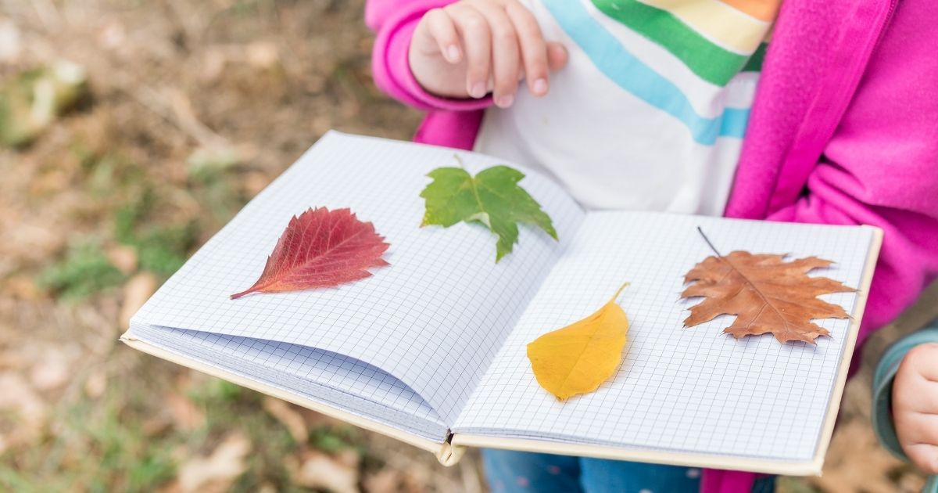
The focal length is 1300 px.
Straight-line distance, the red leaf at [320, 253] to the brown oak leaf at [764, 294]: 18 centimeters.
The yellow leaf at [581, 351] appears at a camera distance of 50 centimeters.
Looking through the camera, the red leaf at [320, 253] is about 55 centimeters away.
The longest measurement of the red leaf at [320, 253] is around 7 centimeters.
The maximum extent of the cream notebook cover is roughly 27 centimeters.
